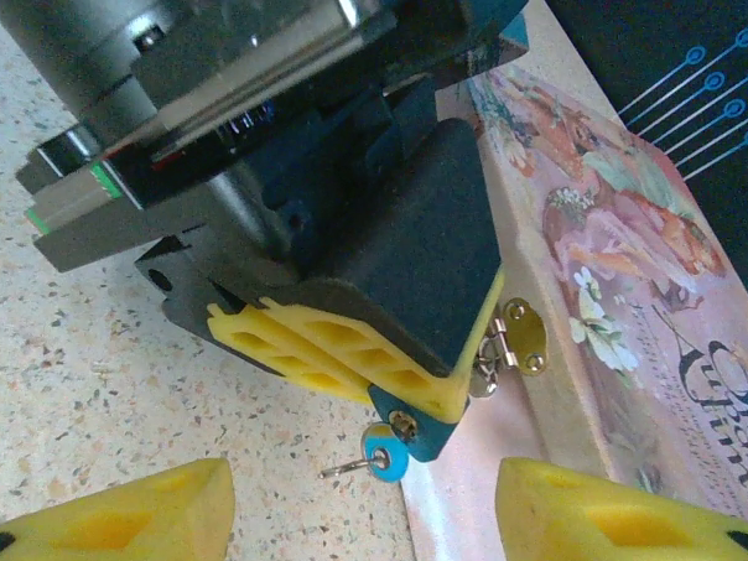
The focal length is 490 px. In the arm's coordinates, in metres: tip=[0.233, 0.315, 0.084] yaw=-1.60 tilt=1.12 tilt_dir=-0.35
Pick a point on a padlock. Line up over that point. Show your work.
Padlock: at (424, 427)
Going straight down, the gripper lands at: (230, 529)
Error right in the picture ~ 0.024 m
Error up in the picture ~ 0.018 m
Picture right, in the arm's axes = (cos(yaw), sin(yaw)) = (cos(-1.60), sin(-1.60)) = (-0.029, -1.000)
Picture up, in the arm's axes = (-sin(yaw), cos(yaw)) = (1.000, -0.029)
Move = error right * picture right + error up * picture up = 0.024 * (-0.029, -1.000) + 0.018 * (1.000, -0.029) = (0.017, -0.025) m
New position = tip + move = (0.233, 0.315) + (0.017, -0.025) = (0.250, 0.290) m
Length of the move = sqrt(0.017**2 + (-0.025)**2) = 0.030 m
Lined up to begin with (within 0.02 m)? 0.030 >= 0.02, so no
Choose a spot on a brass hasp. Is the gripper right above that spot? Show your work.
Brass hasp: at (525, 334)
Going straight down, the gripper lands at: (230, 529)
Error right in the picture ~ 0.053 m
Error up in the picture ~ 0.046 m
Picture right, in the arm's axes = (cos(yaw), sin(yaw)) = (cos(-1.60), sin(-1.60)) = (-0.029, -1.000)
Picture up, in the arm's axes = (-sin(yaw), cos(yaw)) = (1.000, -0.029)
Move = error right * picture right + error up * picture up = 0.053 * (-0.029, -1.000) + 0.046 * (1.000, -0.029) = (0.044, -0.054) m
New position = tip + move = (0.233, 0.315) + (0.044, -0.054) = (0.277, 0.261) m
Length of the move = sqrt(0.044**2 + (-0.054)**2) = 0.070 m
Lined up (within 0.02 m)? 0.070 >= 0.02, so no
